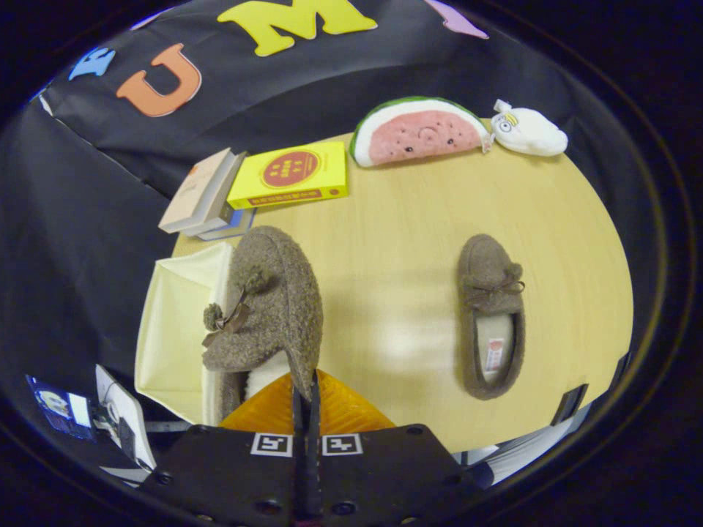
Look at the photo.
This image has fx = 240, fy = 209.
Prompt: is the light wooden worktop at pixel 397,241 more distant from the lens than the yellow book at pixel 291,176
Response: no

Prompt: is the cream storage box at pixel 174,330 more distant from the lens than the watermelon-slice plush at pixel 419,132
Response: no

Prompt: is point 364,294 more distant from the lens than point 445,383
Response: yes

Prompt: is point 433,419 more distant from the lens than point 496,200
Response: no

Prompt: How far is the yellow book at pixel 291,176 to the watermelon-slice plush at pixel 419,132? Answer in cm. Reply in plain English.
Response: Going straight from the yellow book at pixel 291,176 to the watermelon-slice plush at pixel 419,132 covers 28.4 centimetres.

